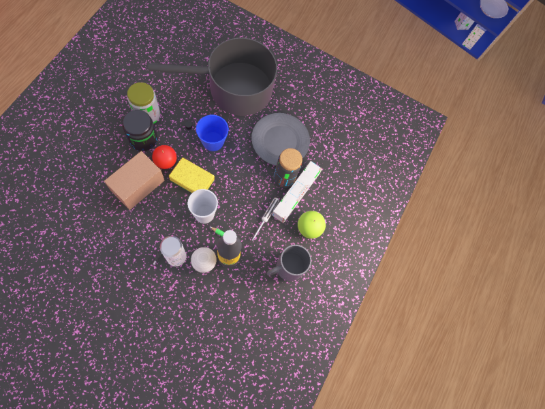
> Estimate how far the sponge at (191, 176) lies from the jar at (144, 99) in the physical scene. Answer in feet. Digits only.
0.8
> How far is the point at (231, 70) away from the can at (173, 251) in feet? Digits only.
2.1
> What distance separates the jar at (144, 99) from the camera in feet? Digits only.
3.8
> Work out how far the mug at (292, 263) is from the point at (396, 20). Answer in feet. Digits only.
6.8
